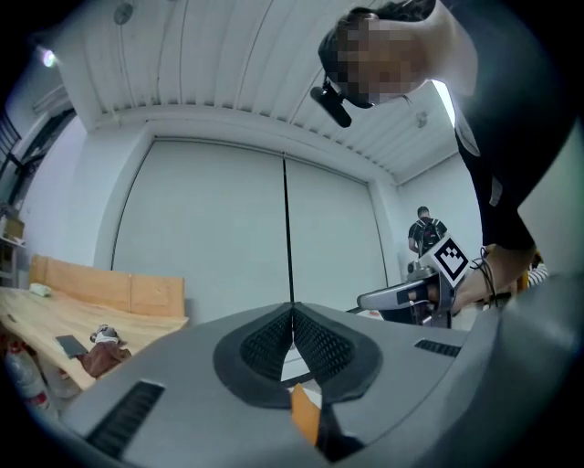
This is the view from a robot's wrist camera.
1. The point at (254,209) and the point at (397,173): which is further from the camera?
point at (397,173)
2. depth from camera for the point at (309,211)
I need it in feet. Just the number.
5.4
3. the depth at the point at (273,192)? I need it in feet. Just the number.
5.0
